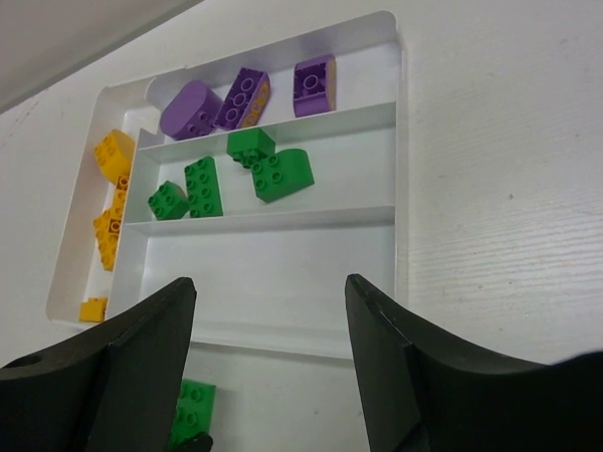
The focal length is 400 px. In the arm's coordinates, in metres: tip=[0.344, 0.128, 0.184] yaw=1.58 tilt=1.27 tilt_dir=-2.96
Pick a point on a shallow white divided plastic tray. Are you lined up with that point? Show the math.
Shallow white divided plastic tray: pixel (268, 265)
Where the gripper would land if it went straight down: (385, 327)
Gap right in the picture ≈ -0.092 m
Gap up in the picture ≈ 0.057 m
Picture right, in the arm's axes = (cos(yaw), sin(yaw)) = (cos(1.58), sin(1.58)) = (-0.009, 1.000)
Picture up, in the arm's axes = (-sin(yaw), cos(yaw)) = (-1.000, -0.009)
Move = gap right × picture right + gap up × picture up = -0.092 × (-0.009, 1.000) + 0.057 × (-1.000, -0.009) = (-0.056, -0.093) m
New position = tip + move = (0.344, 0.128) + (-0.056, -0.093) = (0.288, 0.035) m
Length of the move = √((-0.056)² + (-0.093)²) = 0.109 m
Lined up (within 0.02 m)? 0.109 ≥ 0.02, so no
